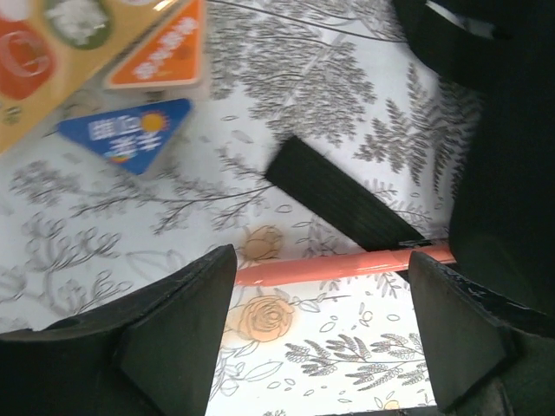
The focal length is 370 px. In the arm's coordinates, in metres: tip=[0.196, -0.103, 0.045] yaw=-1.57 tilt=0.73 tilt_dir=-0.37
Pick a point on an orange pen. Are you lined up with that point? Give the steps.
Orange pen: at (301, 269)
Spot straight below the gripper: (295, 234)
Error right in the picture ~ 0.002 m
Error up in the picture ~ -0.018 m
Picture right, in the arm's axes = (cos(yaw), sin(yaw)) = (cos(-1.57), sin(-1.57)) = (0.001, -1.000)
Picture up, in the arm's axes = (-sin(yaw), cos(yaw)) = (1.000, 0.001)
Move = error right * picture right + error up * picture up = 0.002 * (0.001, -1.000) + (-0.018) * (1.000, 0.001) = (-0.018, -0.002) m
Goal = tip + move = (0.196, -0.103) + (-0.018, -0.002) = (0.178, -0.105) m
Distance to move = sqrt((-0.018)**2 + (-0.002)**2) = 0.018 m
Lined up (within 0.02 m)? 0.018 < 0.02, so yes
